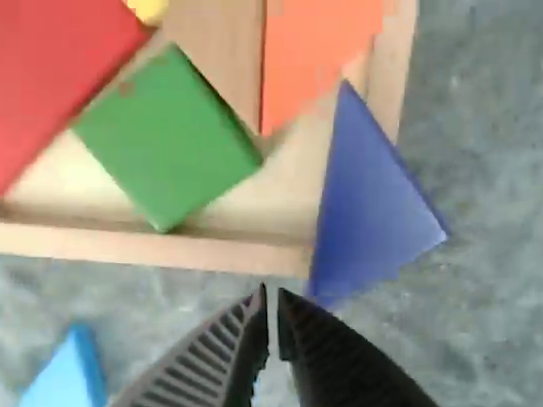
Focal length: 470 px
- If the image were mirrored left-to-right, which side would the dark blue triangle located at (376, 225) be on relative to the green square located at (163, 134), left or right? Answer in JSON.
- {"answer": "left"}
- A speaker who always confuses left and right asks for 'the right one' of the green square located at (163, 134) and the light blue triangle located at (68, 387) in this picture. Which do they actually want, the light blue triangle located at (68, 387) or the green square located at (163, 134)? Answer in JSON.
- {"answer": "the light blue triangle"}
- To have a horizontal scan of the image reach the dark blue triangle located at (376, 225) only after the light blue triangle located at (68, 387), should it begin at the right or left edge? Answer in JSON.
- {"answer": "left"}
